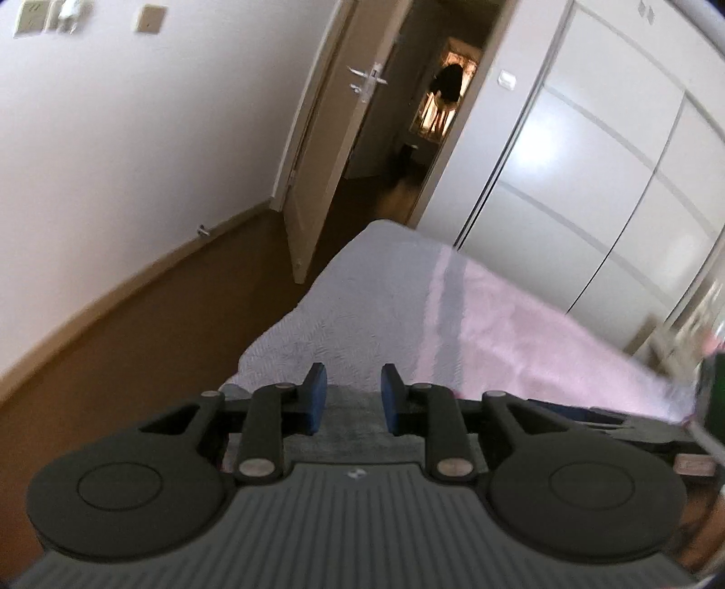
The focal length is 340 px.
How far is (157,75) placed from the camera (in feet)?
2.42

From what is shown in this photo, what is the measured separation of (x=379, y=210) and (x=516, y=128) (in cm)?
131.5

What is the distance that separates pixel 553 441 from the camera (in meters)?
0.06

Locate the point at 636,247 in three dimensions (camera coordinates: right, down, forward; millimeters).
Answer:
(1811, -253, 1569)

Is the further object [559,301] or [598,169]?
[559,301]

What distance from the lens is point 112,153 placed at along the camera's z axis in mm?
752

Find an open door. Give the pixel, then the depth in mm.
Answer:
(345,136), 1094 mm

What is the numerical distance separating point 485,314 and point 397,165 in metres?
3.06

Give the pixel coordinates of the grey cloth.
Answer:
[349,426]

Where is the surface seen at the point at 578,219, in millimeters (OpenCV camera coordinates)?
(1329, -398, 1638)

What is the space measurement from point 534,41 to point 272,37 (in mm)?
1310

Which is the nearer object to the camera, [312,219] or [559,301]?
[312,219]

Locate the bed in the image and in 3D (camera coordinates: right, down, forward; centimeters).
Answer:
[390,295], at (7.7, 1.7, 70.8)

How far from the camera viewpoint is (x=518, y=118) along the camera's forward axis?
4.598ft

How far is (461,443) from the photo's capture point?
0.221ft

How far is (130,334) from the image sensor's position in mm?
1012

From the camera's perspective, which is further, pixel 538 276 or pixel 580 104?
pixel 538 276

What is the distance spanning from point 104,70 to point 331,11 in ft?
4.25

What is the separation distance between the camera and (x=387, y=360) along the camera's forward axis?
545mm

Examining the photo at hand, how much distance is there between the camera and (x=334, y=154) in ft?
3.88
